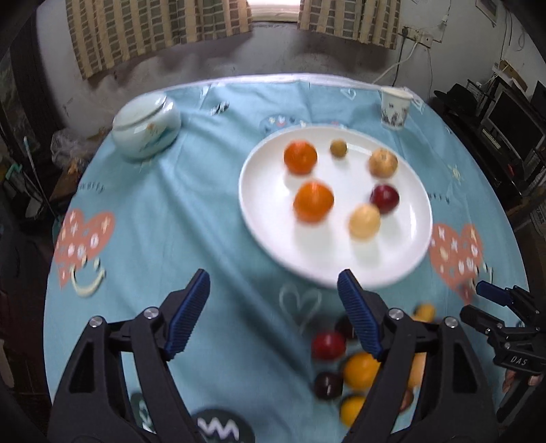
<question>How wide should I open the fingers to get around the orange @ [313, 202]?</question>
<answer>0.04m</answer>
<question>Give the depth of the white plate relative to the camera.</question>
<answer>Around 0.22m.</answer>
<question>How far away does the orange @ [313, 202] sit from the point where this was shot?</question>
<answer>Estimated at 0.21m.</answer>
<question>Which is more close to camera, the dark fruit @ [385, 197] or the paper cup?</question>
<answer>The dark fruit is closer to the camera.</answer>
